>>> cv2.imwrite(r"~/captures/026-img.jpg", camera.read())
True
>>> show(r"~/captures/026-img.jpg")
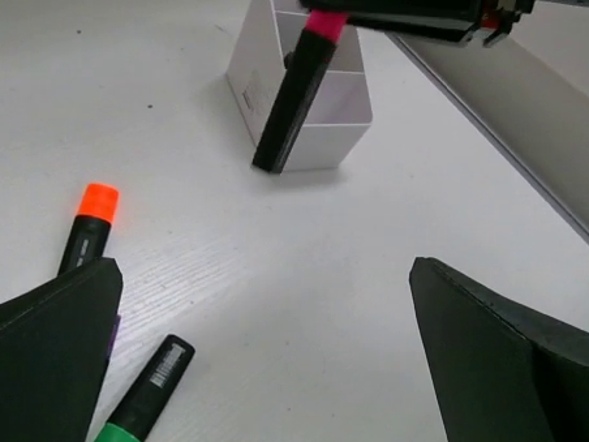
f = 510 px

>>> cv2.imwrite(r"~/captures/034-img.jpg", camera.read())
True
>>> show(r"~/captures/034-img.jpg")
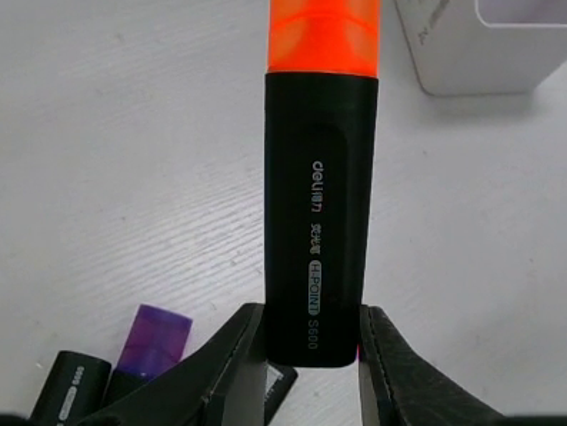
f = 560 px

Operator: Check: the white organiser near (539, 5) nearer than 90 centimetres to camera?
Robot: Yes.
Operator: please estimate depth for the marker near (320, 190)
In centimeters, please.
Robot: About 13.4 centimetres.
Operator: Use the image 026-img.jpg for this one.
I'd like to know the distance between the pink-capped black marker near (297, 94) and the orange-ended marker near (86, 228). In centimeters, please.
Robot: About 21.0 centimetres.
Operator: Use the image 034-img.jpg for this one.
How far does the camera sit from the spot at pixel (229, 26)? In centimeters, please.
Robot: About 35.1 centimetres.
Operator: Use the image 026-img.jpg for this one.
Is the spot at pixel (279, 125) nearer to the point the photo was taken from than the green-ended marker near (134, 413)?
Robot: Yes.
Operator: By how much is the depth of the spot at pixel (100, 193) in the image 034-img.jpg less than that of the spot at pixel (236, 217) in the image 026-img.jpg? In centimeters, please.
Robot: 16.0 centimetres.
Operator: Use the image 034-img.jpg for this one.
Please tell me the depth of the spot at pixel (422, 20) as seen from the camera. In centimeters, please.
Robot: About 35.4 centimetres.
